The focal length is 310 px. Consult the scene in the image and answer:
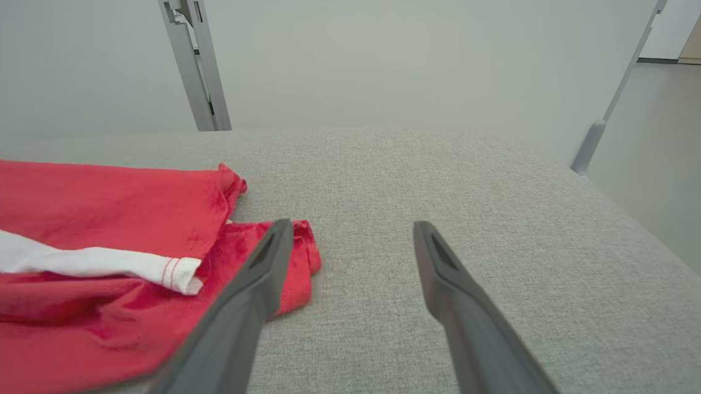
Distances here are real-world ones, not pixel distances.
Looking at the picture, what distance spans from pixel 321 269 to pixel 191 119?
2.063ft

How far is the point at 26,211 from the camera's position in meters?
0.204

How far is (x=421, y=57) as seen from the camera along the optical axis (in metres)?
0.673

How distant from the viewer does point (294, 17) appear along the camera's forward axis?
0.599 metres

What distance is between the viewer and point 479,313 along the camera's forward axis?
0.229 feet

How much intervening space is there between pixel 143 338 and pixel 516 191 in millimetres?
322

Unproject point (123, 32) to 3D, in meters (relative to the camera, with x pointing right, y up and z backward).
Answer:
(-0.441, 0.320, -0.573)

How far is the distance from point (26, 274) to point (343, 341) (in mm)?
193

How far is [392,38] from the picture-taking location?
643 mm

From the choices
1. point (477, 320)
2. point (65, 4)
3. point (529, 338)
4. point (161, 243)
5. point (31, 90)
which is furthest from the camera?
point (31, 90)

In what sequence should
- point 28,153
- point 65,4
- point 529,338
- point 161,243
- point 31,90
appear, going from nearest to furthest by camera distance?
point 529,338 → point 161,243 → point 28,153 → point 65,4 → point 31,90

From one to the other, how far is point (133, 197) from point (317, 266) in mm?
156

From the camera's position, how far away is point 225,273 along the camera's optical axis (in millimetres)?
203

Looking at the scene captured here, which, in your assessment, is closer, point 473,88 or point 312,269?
point 312,269

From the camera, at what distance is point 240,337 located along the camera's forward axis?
0.069m

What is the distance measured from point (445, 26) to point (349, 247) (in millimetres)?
602

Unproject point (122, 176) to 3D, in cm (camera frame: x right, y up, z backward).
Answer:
(-18.7, 1.7, -24.4)

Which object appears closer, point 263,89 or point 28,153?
point 28,153

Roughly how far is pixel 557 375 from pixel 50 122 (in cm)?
95.9

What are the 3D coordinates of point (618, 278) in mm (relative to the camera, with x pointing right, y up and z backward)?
(194, -59, -220)

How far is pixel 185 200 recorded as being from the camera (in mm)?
236

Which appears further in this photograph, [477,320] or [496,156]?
[496,156]

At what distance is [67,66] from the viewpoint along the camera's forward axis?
1.940ft
